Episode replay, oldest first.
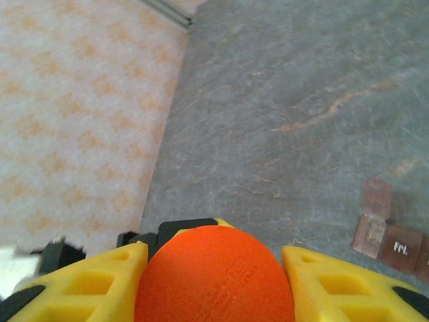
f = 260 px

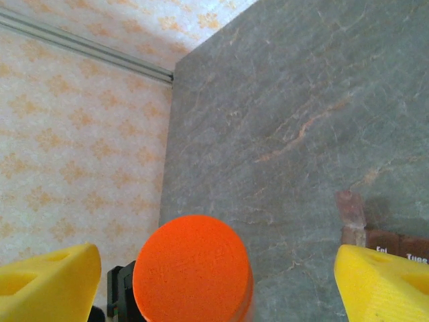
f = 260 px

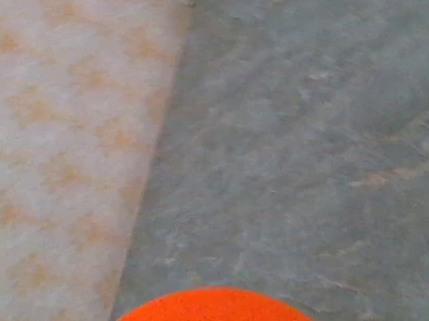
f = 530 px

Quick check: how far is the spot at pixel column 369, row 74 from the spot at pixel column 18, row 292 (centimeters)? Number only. 53.0
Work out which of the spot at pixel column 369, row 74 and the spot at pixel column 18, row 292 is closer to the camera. spot at pixel column 369, row 74
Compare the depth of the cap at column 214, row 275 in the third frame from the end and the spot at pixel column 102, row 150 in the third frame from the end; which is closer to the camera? cap at column 214, row 275 in the third frame from the end
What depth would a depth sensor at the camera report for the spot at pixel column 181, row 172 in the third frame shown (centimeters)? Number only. 63.8
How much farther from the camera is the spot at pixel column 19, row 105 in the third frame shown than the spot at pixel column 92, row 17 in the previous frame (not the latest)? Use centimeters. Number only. 9.6
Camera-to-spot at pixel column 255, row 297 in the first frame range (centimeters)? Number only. 7.4
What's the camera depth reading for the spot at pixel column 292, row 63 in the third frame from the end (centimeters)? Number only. 41.0
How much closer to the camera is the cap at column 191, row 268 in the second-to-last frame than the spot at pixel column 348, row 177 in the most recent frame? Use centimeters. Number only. 30.9
